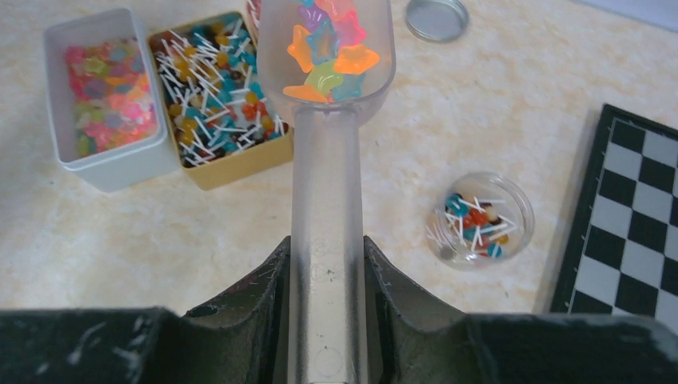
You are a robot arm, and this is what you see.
How far away from the viewer does the spot at (x=441, y=234) sit? (in meters) Digits only.
0.350

The spot at (x=551, y=48) — depth? (in meters) Digits only.
0.462

What is the true 3D distance from the spot at (x=113, y=226) to the spot at (x=273, y=240)? (in meters) Digits only.
0.169

The spot at (x=273, y=240) and the spot at (x=338, y=182): which of them is farther from the lens?
spot at (x=273, y=240)

